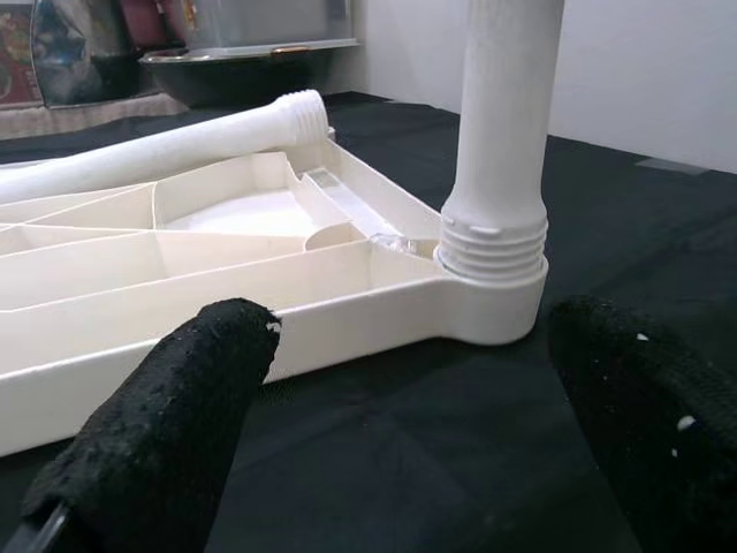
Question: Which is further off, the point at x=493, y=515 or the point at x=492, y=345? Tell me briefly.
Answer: My answer is the point at x=492, y=345.

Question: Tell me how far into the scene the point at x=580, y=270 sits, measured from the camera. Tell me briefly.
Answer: It's roughly 0.283 meters from the lens.

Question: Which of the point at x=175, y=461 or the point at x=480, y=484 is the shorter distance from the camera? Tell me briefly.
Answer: Looks like the point at x=175, y=461.

